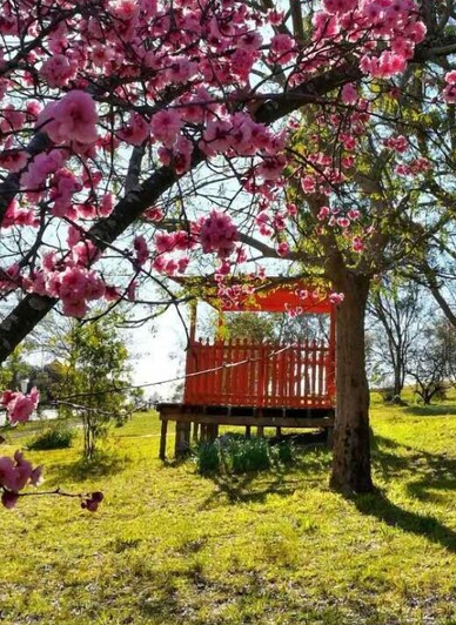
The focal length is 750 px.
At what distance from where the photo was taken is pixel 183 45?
263 cm

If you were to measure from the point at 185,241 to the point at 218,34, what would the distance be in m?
0.79

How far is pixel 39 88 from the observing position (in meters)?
2.36

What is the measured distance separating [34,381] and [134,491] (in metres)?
5.28

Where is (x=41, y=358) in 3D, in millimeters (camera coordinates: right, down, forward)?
(-2720, 656, 11280)

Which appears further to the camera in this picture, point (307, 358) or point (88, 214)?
point (307, 358)

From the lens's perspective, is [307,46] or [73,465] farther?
[73,465]

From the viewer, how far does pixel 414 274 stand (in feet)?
30.6

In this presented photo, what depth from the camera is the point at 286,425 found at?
10.6 metres

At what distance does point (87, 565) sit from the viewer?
5.72m

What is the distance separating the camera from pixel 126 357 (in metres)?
11.1

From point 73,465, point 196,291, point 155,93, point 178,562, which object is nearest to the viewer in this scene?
point 155,93

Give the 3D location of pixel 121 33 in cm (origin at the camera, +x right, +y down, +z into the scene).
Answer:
(-33, -86, 227)

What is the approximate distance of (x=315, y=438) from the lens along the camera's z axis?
37.4ft

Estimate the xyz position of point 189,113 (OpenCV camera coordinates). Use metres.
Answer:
(-0.11, -0.60, 2.21)

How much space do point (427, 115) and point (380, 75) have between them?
2676 millimetres

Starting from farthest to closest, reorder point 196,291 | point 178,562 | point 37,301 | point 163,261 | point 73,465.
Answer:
1. point 73,465
2. point 178,562
3. point 196,291
4. point 163,261
5. point 37,301

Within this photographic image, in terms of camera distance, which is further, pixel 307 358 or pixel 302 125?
pixel 307 358

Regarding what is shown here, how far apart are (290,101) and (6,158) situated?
1.01 m

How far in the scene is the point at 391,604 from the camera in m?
4.56

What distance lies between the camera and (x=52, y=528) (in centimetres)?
696

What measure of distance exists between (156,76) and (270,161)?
438mm

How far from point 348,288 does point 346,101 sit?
4.87 meters
